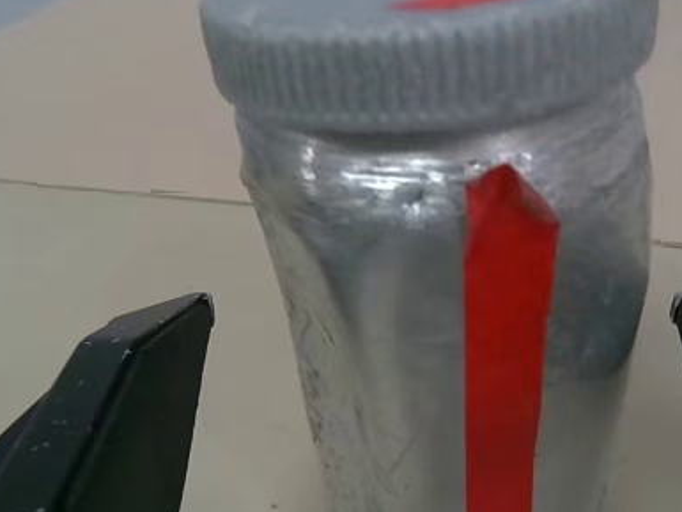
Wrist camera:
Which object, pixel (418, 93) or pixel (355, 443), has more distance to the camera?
pixel (355, 443)
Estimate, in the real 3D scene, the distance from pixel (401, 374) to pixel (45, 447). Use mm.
38 millimeters
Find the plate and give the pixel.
I can't find the plate in this picture.
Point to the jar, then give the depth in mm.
(440, 367), 78 millimeters
